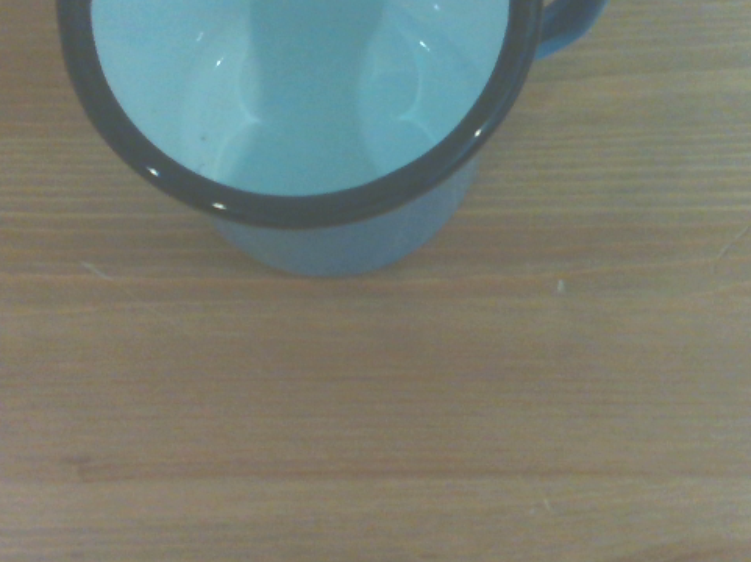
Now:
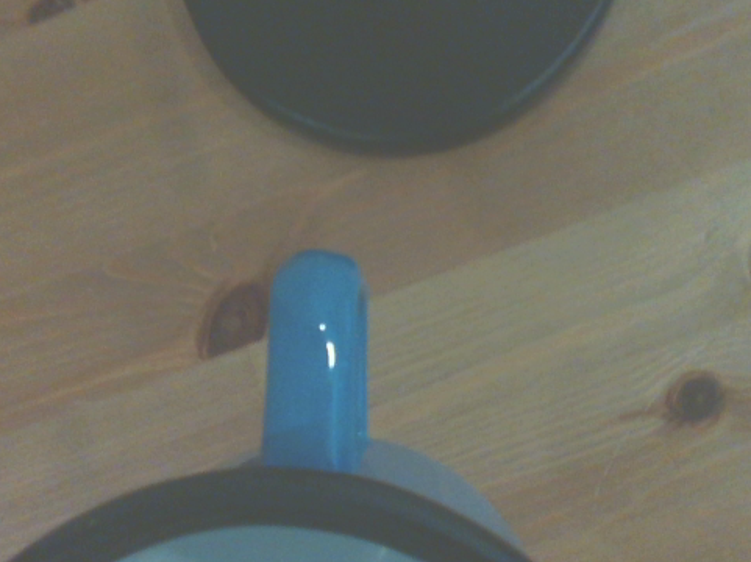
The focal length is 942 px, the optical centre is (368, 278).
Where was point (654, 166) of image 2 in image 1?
out of view
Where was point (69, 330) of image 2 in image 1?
out of view
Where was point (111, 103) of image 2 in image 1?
out of view
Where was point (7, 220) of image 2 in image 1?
out of view
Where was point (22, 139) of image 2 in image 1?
out of view
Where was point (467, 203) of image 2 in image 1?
out of view
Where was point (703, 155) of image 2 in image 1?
out of view
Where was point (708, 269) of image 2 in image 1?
out of view
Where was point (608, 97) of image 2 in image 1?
out of view
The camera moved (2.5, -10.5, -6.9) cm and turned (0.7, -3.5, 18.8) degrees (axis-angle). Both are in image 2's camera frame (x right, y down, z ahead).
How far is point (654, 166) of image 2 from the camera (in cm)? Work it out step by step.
Same point in image 1: out of view, so can't triangulate
Depth by eye: about 32.7 cm
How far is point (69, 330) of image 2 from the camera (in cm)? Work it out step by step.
Same point in image 1: out of view, so can't triangulate
Depth by eye: about 35.2 cm
